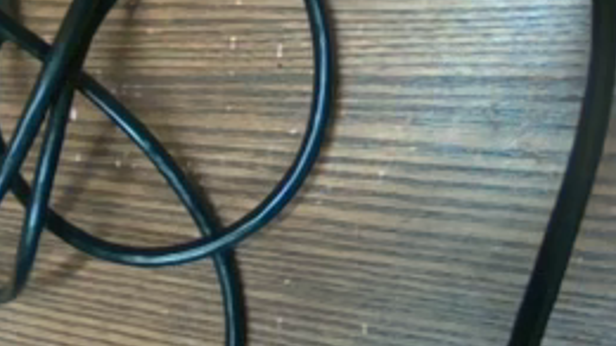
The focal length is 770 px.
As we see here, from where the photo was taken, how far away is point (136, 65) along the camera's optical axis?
203 millimetres

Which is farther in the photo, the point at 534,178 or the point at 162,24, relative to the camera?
the point at 162,24

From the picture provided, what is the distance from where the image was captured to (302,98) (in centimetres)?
18.7

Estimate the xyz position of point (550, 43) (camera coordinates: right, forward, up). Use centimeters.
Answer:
(5.0, 16.6, 2.7)

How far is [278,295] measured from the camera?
0.195 meters

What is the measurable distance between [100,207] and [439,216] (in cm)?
9.4

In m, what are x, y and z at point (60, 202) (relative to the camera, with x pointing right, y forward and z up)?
(-0.072, 0.217, -0.009)

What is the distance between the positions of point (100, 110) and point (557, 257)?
122mm

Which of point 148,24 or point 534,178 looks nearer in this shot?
point 534,178

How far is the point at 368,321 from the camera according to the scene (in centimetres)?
18.7

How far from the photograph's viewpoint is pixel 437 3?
0.568 feet

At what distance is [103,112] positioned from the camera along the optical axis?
20.8 cm

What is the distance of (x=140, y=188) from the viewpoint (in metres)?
0.206

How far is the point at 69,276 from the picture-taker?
0.218 meters

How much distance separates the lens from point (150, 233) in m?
0.207

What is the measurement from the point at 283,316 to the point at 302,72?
0.061 metres

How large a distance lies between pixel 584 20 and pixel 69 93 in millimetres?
127

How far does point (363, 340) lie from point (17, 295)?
4.09 inches

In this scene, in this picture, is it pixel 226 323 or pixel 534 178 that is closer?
pixel 534 178

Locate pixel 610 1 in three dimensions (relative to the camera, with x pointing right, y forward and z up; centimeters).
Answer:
(6.0, 16.0, 3.5)
